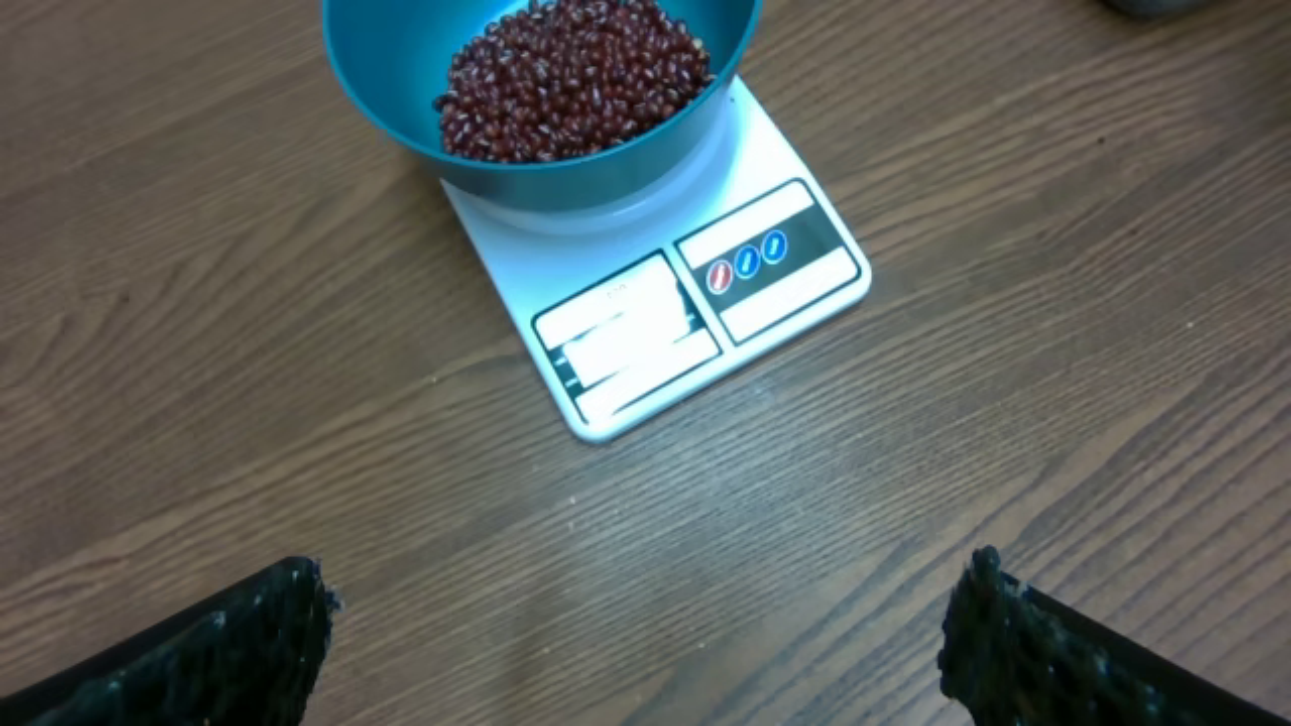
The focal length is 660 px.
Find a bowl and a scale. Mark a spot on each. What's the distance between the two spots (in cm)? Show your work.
Bowl: at (396, 39), depth ≈ 28.1 cm
Scale: at (670, 281), depth ≈ 29.3 cm
Gap across the image ≈ 15.7 cm
Depth gap = 29.3 − 28.1 = 1.2 cm
Distance = √(gap across the image² + depth gap²) = √(15.7² + 1.2²) = 15.7 cm
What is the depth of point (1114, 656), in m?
0.07
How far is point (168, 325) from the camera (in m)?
0.33
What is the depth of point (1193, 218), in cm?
30.6
